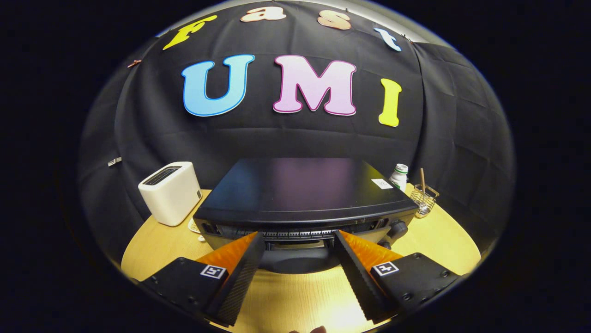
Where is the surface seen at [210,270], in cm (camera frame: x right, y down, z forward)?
(-5.5, 6.9, 6.1)

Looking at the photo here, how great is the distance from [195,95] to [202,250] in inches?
25.84

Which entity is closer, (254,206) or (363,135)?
(254,206)

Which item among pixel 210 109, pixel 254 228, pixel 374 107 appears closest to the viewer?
pixel 254 228

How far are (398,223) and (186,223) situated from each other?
1.799 ft

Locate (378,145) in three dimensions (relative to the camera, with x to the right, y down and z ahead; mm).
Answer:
(414, -163, 709)

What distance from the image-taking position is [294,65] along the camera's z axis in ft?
1.565

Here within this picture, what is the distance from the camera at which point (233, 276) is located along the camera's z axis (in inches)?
2.56

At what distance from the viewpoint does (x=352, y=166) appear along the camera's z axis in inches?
13.09

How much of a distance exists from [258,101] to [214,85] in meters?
0.221

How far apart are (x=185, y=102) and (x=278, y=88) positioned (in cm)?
41.6

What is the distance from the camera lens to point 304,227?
16.9 centimetres

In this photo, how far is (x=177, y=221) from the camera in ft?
1.082

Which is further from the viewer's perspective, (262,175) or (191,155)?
(191,155)

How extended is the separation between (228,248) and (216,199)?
11.7cm

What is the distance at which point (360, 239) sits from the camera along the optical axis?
12.3 cm

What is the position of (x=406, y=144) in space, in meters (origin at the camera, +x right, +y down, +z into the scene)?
(0.656, -0.197, 0.746)

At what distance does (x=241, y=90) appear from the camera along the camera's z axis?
49.1 centimetres

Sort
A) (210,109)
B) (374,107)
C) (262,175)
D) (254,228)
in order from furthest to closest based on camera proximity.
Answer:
(374,107)
(210,109)
(262,175)
(254,228)

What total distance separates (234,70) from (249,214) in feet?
2.097

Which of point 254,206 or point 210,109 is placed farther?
point 210,109

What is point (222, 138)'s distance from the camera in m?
0.559

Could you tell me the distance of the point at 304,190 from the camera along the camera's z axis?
0.235m
